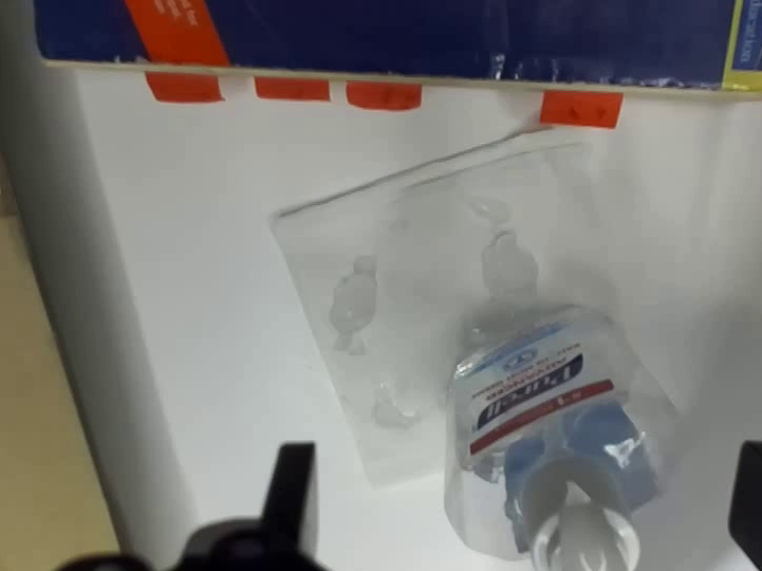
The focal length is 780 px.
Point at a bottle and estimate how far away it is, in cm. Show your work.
Location: (561, 416)
Edge pixels: (449, 455), (664, 481)
Span in the image = √((664 - 449)² + (481 - 455)²) = 217 px
Real span ≈ 6.5 cm
Depth = focal length × real span / span in the image = 780 × 6.5 / 217 = 23.4 cm
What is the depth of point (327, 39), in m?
0.244
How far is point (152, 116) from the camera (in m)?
0.293
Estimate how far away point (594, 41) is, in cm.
23.6
